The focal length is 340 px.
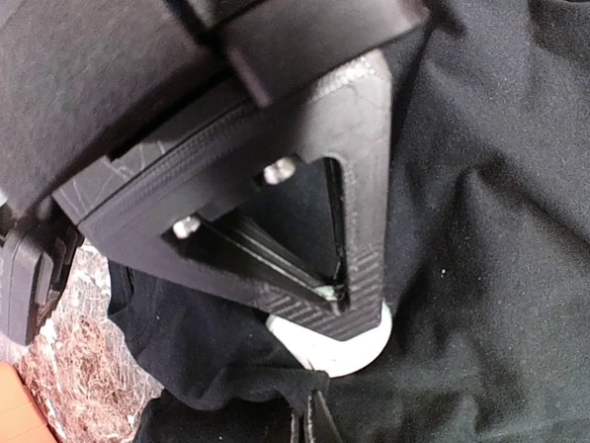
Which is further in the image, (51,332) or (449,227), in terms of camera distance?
(51,332)

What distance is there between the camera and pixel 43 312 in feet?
0.300

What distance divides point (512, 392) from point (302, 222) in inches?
5.14

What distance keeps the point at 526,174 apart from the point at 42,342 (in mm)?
373

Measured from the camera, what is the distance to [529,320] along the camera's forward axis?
0.372ft

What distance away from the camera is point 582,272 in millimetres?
105

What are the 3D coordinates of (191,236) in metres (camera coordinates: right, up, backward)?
(-0.024, -0.003, -0.075)

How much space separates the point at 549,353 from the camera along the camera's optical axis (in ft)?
0.353

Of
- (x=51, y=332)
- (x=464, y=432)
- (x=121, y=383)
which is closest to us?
(x=464, y=432)

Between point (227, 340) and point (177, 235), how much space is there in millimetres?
68

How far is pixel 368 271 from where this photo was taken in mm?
81

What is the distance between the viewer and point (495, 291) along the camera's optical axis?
121mm

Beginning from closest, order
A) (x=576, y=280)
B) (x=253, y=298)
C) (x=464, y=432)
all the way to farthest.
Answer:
(x=253, y=298)
(x=576, y=280)
(x=464, y=432)

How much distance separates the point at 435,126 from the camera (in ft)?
0.448

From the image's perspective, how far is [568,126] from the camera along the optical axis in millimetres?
111

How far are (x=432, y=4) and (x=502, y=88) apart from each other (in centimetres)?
6.0

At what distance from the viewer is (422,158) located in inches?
5.66

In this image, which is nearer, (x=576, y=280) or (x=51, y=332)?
(x=576, y=280)

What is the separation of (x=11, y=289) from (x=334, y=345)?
0.103 meters

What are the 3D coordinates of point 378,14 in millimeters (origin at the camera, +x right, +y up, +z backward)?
(8, 20, -28)

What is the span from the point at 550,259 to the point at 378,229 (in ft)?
0.317

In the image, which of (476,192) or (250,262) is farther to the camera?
(476,192)

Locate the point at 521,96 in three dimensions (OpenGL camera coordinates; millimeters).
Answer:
(103, 57, -123)
